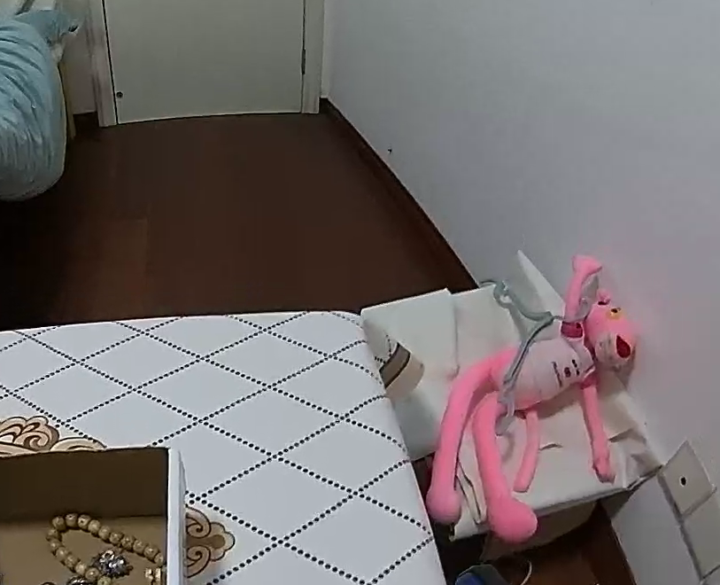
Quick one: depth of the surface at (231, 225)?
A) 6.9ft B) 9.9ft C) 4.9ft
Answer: C
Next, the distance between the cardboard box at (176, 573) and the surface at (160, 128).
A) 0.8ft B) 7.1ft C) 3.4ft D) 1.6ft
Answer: B
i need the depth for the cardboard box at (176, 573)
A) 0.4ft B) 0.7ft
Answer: B
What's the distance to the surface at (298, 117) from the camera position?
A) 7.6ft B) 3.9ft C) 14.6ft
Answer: A
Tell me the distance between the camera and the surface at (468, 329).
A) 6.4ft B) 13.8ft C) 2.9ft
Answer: C
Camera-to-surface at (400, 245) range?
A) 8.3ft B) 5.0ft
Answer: B
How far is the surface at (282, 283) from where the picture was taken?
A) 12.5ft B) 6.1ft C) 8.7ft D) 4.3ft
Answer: D
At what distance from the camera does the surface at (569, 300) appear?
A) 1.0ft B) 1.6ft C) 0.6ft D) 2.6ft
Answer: D
